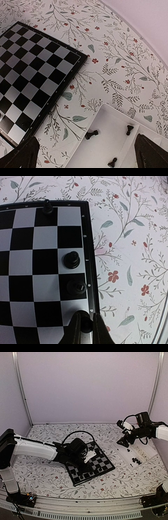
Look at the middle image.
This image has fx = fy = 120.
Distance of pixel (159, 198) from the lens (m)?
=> 0.24 metres.
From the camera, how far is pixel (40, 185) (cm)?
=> Roughly 18 centimetres.
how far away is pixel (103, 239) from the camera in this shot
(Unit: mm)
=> Its depth is about 177 millimetres.
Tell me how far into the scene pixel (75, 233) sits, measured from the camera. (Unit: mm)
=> It's about 153 millimetres away.
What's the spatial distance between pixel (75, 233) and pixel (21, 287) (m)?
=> Close to 0.10 metres.
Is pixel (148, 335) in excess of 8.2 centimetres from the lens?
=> yes
